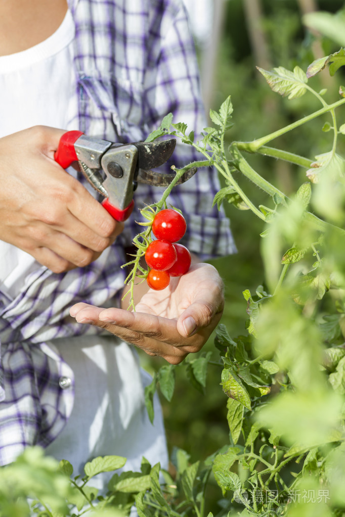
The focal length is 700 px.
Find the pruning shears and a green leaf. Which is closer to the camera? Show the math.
Pruning shears: pixel (117, 167), depth: about 64.4 cm
Green leaf: pixel (286, 81), depth: about 55.5 cm
Comparison: 55.5 < 64.4
Closer: green leaf
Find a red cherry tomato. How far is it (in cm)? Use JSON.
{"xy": [169, 225], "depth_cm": 57.3}
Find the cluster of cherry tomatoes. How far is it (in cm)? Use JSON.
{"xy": [166, 249], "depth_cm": 58.1}
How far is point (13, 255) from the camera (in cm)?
72.6
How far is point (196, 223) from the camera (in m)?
0.85
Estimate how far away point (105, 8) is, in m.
0.80
